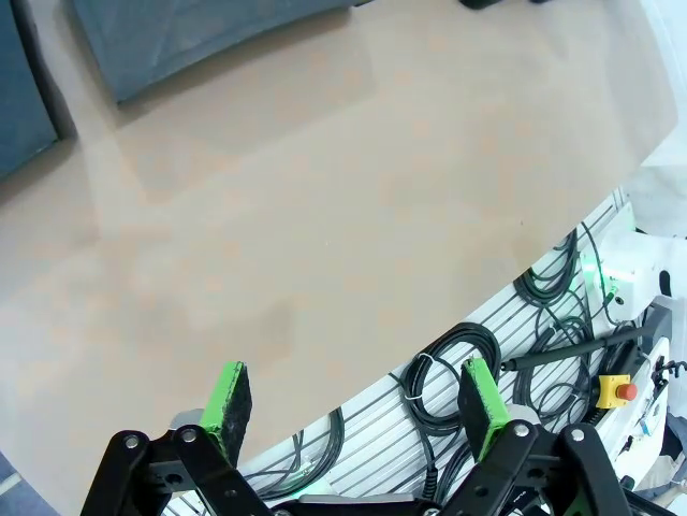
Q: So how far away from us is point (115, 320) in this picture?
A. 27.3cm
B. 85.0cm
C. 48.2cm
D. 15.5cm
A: A
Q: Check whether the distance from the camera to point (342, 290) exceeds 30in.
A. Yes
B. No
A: B
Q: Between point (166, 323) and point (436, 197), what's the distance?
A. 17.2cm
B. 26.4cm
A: B
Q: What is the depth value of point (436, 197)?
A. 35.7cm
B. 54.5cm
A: A
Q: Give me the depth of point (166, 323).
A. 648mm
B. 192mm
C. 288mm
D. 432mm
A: C
